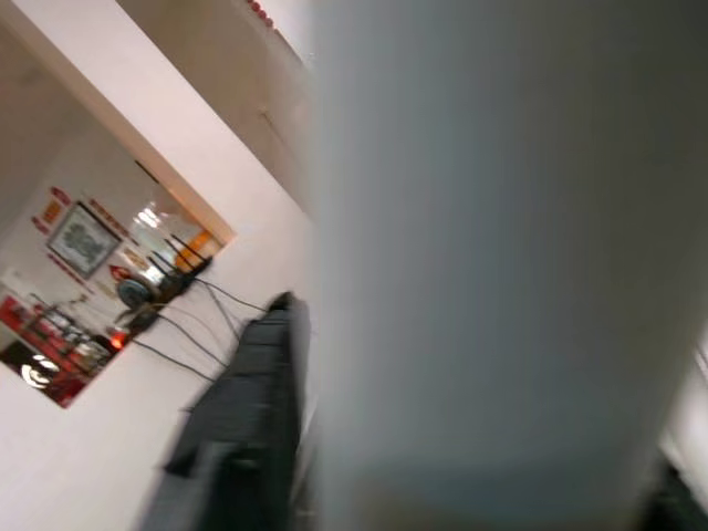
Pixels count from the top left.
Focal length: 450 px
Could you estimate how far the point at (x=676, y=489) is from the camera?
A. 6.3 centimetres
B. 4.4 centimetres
A
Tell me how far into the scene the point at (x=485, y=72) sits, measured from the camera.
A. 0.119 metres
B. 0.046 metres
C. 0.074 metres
B
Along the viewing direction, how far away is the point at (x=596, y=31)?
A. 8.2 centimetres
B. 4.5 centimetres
B
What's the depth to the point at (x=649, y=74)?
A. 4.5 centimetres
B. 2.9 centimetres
A
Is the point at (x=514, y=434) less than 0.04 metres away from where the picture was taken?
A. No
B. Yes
A
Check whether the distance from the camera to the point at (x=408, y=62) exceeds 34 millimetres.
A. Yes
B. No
A
